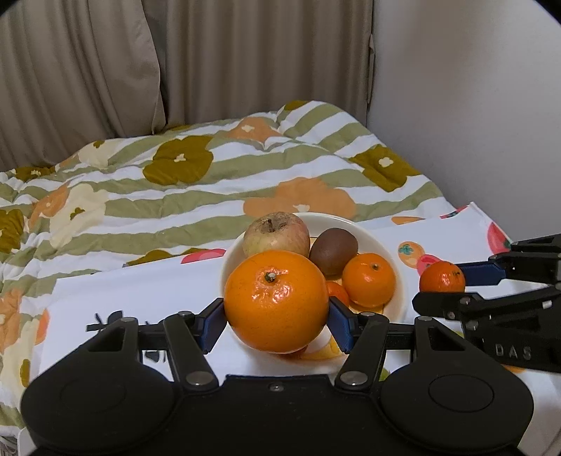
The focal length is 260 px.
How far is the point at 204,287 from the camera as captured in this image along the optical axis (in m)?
0.292

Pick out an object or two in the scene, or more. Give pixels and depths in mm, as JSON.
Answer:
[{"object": "bowl", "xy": [398, 295], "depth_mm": 247}, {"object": "small mandarin", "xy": [441, 277], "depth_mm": 152}]

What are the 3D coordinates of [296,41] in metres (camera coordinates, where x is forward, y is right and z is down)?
(0.951, 0.091, -0.943)

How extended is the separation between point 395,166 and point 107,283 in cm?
82.7

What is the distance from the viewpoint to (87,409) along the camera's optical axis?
0.040 m

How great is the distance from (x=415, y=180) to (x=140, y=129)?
1106 mm

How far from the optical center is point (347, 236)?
0.293 metres

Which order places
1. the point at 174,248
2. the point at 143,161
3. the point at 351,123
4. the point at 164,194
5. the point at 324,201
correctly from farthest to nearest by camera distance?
the point at 351,123 > the point at 143,161 > the point at 164,194 > the point at 324,201 > the point at 174,248

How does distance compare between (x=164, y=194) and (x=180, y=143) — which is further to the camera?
(x=180, y=143)

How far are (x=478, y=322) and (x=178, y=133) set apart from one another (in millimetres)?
1131

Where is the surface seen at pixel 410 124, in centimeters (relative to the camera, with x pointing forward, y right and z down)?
(96.8, 59.7, -52.9)

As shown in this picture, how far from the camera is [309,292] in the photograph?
12.6 cm

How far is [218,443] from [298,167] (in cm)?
76.6

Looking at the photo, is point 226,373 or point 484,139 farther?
point 484,139

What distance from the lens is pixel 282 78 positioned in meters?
1.082

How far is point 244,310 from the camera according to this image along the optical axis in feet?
0.406

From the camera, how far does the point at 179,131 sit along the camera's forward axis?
39.48 inches

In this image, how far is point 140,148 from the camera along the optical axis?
88.2cm
